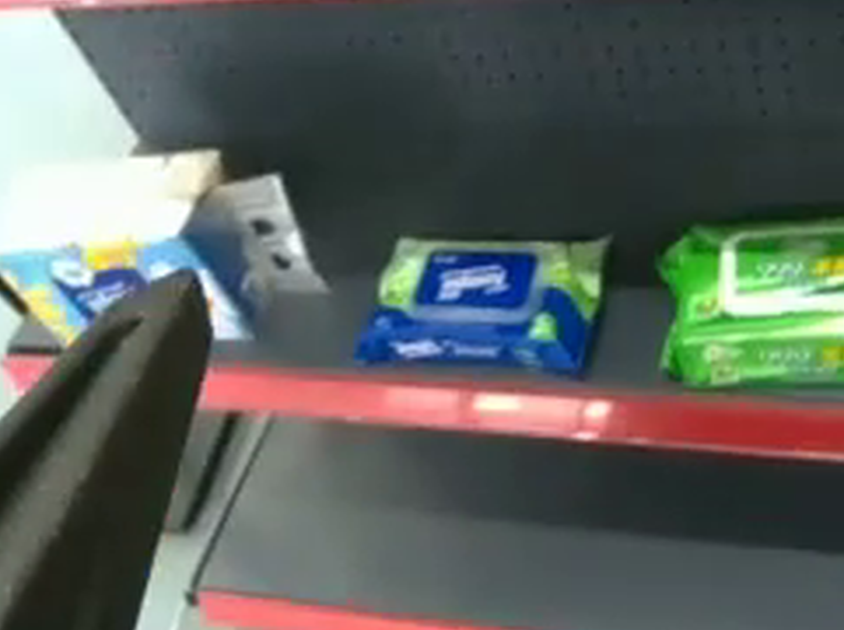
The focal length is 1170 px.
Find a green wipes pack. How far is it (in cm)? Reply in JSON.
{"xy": [807, 299], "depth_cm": 77.4}
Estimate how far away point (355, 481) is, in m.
1.261
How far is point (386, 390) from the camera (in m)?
0.882
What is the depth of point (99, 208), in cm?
90.1
